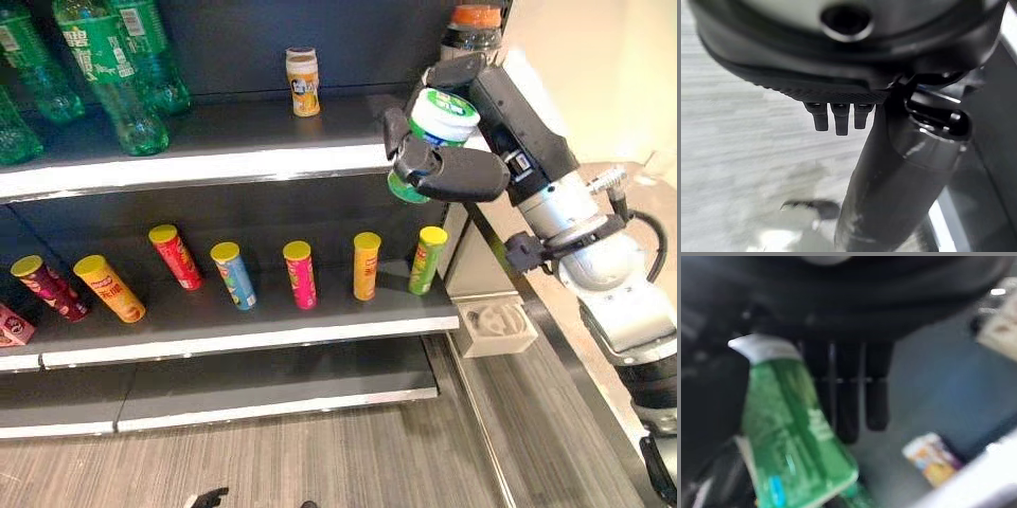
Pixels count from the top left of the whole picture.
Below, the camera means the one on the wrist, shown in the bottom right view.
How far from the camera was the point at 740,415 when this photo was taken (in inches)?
2.62

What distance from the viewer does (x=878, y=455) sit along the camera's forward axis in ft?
1.404

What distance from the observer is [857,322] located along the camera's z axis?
0.064 m

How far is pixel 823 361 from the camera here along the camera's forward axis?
0.363 ft

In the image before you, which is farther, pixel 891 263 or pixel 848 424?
pixel 848 424

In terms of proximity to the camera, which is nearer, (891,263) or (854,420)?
(891,263)

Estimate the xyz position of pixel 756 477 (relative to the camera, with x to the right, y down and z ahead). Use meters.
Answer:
(-0.032, 0.033, 0.071)

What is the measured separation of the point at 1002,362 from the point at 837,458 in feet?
1.115

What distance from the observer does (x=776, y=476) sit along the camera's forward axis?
69 millimetres

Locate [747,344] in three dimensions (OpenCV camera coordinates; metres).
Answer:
(-0.040, -0.015, 0.081)

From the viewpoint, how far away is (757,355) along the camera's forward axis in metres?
0.081

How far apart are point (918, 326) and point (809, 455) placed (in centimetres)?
5.7

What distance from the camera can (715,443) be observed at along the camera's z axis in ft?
0.194

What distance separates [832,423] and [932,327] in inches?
13.84

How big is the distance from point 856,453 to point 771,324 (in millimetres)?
438

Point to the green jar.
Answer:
(793, 438)

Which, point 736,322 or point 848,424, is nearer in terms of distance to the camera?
point 736,322

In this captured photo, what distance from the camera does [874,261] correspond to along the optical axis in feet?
0.162
